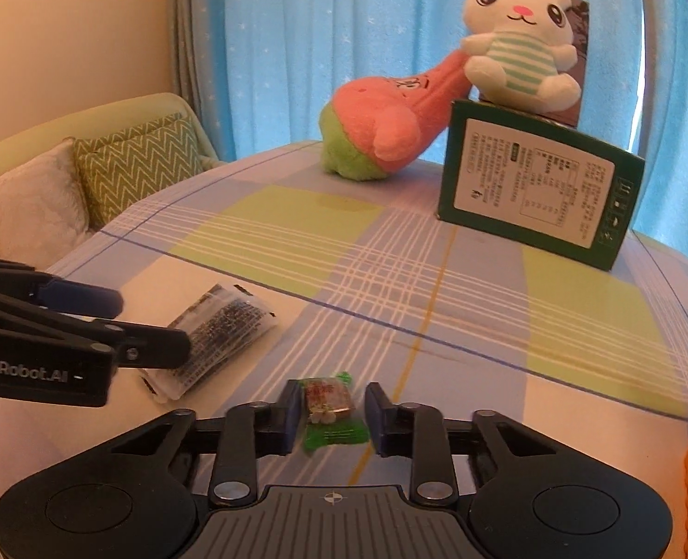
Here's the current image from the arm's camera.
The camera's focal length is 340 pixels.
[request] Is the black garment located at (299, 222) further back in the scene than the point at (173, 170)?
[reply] Not found
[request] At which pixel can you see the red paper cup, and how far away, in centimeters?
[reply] Not in frame
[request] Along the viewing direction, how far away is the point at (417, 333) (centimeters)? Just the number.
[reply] 20.8
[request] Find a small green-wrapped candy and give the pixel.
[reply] (328, 415)
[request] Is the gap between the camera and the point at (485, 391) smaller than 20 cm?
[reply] Yes
